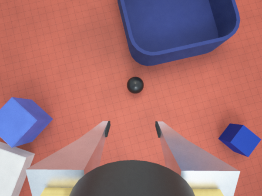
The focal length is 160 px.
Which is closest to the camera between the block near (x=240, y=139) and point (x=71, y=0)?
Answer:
The block near (x=240, y=139).
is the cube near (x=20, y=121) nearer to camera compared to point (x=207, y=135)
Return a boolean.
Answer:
True
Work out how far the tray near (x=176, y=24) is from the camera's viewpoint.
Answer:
26.8 cm.
